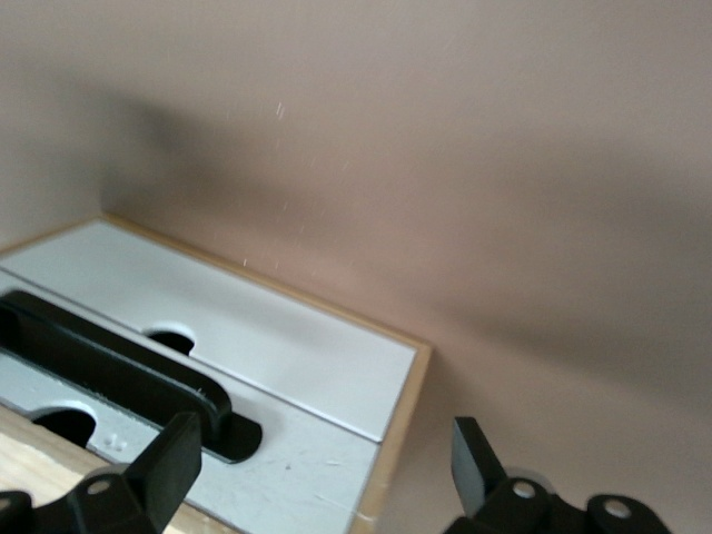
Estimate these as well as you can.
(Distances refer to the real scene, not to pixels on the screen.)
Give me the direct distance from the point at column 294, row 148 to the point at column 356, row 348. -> 6 inches.
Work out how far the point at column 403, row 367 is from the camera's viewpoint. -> 13 inches.
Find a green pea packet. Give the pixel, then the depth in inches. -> This image doesn't seem to have a green pea packet in it.
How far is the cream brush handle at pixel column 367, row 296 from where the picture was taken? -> I can't tell, because I don't see any cream brush handle.
